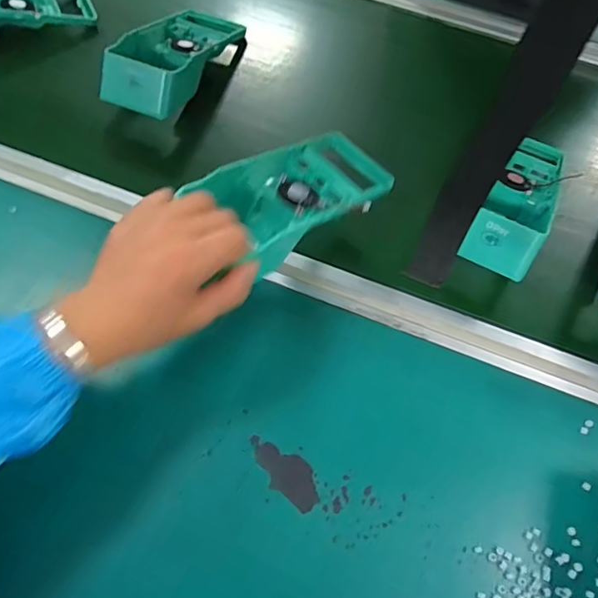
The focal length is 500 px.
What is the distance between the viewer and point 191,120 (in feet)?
1.748

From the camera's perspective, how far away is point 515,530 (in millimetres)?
345

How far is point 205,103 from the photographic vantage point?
54.5cm

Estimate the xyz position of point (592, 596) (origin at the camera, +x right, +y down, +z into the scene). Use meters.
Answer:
(0.194, 0.196, 0.326)

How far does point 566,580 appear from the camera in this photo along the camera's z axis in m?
0.331

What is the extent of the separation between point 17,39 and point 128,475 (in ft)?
1.847

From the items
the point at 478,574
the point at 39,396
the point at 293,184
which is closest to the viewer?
the point at 39,396

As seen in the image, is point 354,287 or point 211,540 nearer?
point 211,540

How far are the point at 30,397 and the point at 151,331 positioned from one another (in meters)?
0.073

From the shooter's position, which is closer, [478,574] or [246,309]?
[478,574]

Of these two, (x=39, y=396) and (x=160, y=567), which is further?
(x=160, y=567)

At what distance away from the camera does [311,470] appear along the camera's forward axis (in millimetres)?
364

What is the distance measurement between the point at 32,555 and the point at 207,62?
47.3cm

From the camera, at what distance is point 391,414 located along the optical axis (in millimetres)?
382

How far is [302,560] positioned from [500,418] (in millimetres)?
179

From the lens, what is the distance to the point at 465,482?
36.2 centimetres

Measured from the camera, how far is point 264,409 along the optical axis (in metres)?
0.385

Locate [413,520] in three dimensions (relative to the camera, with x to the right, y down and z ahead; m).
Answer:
(0.081, 0.155, 0.351)

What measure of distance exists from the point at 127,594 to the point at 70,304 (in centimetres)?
18.9

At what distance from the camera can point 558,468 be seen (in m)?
0.364

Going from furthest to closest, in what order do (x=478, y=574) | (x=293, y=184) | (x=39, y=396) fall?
(x=293, y=184) → (x=478, y=574) → (x=39, y=396)

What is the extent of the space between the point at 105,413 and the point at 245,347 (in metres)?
0.112

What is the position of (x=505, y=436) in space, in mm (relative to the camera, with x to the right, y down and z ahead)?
(159, 105, 376)
